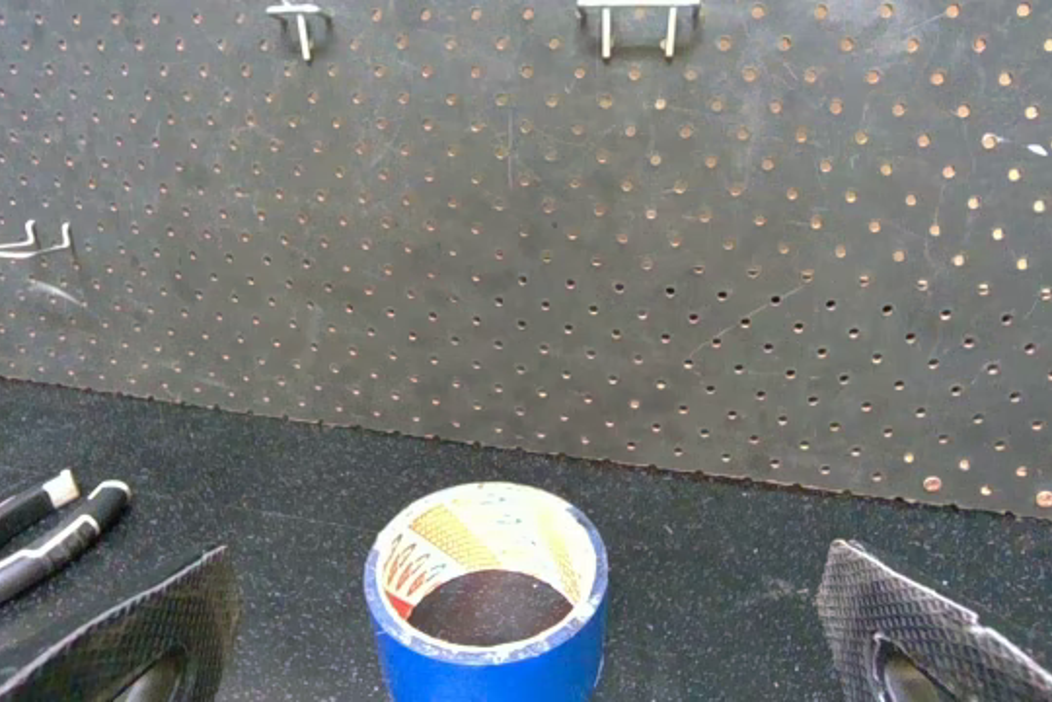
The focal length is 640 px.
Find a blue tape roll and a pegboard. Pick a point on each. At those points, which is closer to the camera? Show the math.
Blue tape roll: at (540, 669), depth ≈ 20.8 cm
Pegboard: at (764, 260), depth ≈ 31.2 cm
Compare the depths: 20.8 < 31.2
Closer: blue tape roll
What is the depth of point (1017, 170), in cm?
27.6
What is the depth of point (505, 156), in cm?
32.4
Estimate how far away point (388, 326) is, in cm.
37.3
